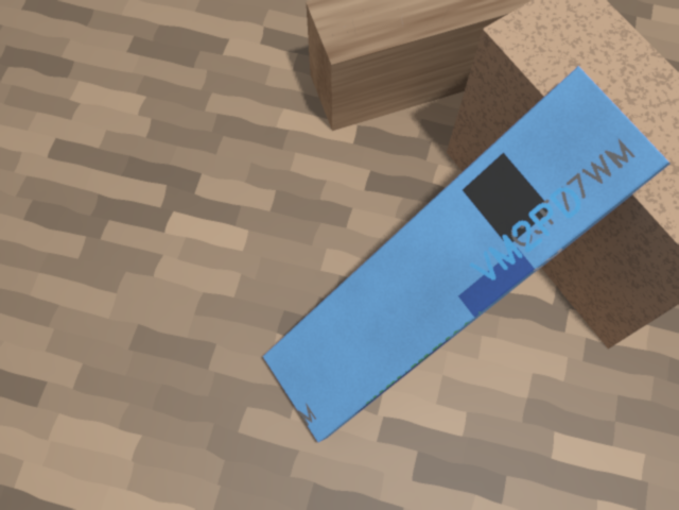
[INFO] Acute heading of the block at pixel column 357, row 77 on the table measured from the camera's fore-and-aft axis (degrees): 70°
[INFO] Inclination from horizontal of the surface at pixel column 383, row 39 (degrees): 0°
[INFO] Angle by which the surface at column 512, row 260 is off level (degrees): 37°
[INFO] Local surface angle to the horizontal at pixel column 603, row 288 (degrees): 90°
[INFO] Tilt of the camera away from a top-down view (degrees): 21°
